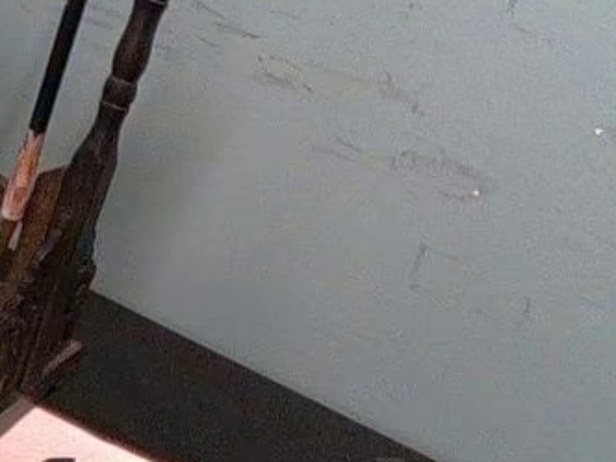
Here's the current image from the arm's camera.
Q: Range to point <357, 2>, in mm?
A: roughly 380 millimeters
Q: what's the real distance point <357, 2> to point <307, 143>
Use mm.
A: roughly 76 millimeters
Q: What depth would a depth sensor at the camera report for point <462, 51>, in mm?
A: roughly 380 millimeters
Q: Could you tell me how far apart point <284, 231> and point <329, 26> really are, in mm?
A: roughly 113 millimeters
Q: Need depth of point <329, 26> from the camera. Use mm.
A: roughly 385 millimeters
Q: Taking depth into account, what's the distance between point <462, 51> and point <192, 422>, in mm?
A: roughly 232 millimeters
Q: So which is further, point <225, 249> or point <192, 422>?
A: point <225, 249>
